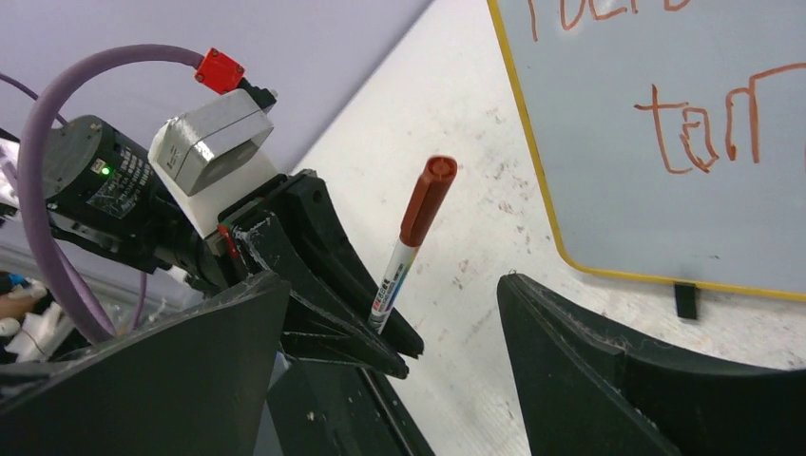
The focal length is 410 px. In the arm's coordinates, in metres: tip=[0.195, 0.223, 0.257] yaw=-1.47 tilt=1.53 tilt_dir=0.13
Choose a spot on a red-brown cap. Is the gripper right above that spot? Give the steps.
Red-brown cap: at (434, 180)
Going straight down, the gripper lands at: (600, 411)
Error right in the picture ≈ 0.027 m (measured parallel to the ground, though from here the point appears left of the landing spot)
Error up in the picture ≈ 0.025 m
Picture right, in the arm's axes = (cos(yaw), sin(yaw)) = (cos(-1.47), sin(-1.47)) = (0.101, -0.995)
Picture up, in the arm's axes = (-sin(yaw), cos(yaw)) = (0.995, 0.101)
Move = error right × picture right + error up × picture up = 0.027 × (0.101, -0.995) + 0.025 × (0.995, 0.101) = (0.028, -0.024) m
Goal = tip + move = (0.195, 0.223) + (0.028, -0.024) = (0.223, 0.199) m
Distance to move = √(0.028² + (-0.024)²) = 0.037 m
Lined up (within 0.02 m)? 0.037 ≥ 0.02, so no
